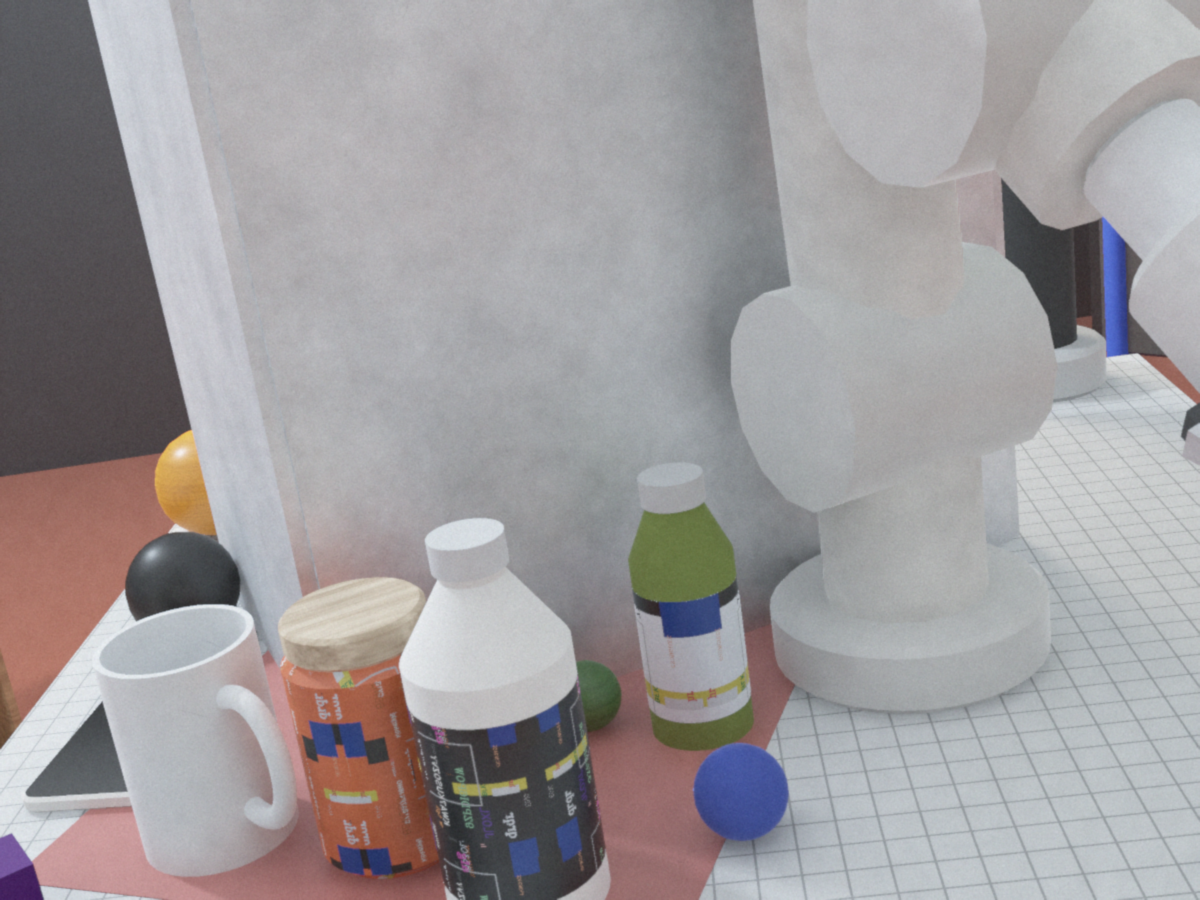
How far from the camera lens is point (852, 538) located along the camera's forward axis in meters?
0.715

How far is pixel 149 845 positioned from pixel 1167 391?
2.507 ft

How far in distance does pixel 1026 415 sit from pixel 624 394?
192 millimetres

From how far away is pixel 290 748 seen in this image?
759 millimetres

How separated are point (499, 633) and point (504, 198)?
0.751ft

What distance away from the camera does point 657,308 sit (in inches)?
29.09

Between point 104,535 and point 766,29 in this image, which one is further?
point 104,535

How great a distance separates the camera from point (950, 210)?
2.209ft

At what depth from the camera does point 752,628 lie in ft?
2.658

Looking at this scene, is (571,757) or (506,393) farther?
(506,393)

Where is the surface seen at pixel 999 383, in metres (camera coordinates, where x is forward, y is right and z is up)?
(0.681, 0.181, 0.030)

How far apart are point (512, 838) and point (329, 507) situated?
195mm

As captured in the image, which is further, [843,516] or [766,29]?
[843,516]

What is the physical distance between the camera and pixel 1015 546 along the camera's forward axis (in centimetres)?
86.6

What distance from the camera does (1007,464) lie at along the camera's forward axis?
857mm

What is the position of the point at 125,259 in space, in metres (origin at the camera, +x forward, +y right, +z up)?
(3.906, -1.235, 0.496)

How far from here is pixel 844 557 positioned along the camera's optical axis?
72.3cm
